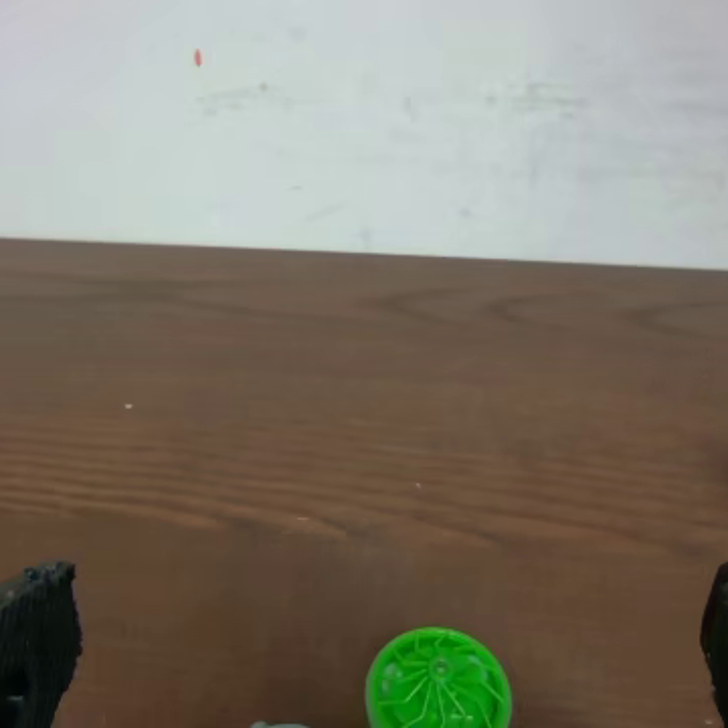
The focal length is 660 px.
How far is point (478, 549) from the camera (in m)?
0.318
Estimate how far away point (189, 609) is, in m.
0.286
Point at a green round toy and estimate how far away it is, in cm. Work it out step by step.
Location: (439, 684)
Edge pixels: (369, 677), (504, 677)
Size in pixels = 504 - 369 = 135 px
Physical size ≈ 4.9 cm
Distance from the camera = focal length × physical size / size in pixels = 660 × 4.9 / 135 = 24.0 cm
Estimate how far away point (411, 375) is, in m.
0.443
